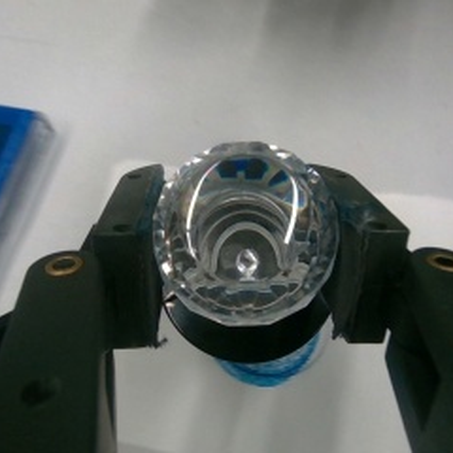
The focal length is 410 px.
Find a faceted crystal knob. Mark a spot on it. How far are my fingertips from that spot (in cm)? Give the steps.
Where the fingertips would meet: pixel (231, 209), depth ≈ 10.8 cm
Faceted crystal knob: pixel (244, 225), depth ≈ 10.1 cm
Ahead = object depth - fingertip depth = 10.1 - 10.8 = -0.7 cm
Right of the fingertips ≈ 0.3 cm
Down from the fingertips ≈ 0.4 cm
Distance = sqrt(ahead^2 + right^2 + down^2) = sqrt((-0.7)^2 + 0.3^2 + 0.4^2) = 0.9 cm
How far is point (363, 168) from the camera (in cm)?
17.2
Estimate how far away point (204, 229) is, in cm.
9.9
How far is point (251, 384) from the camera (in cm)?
14.3
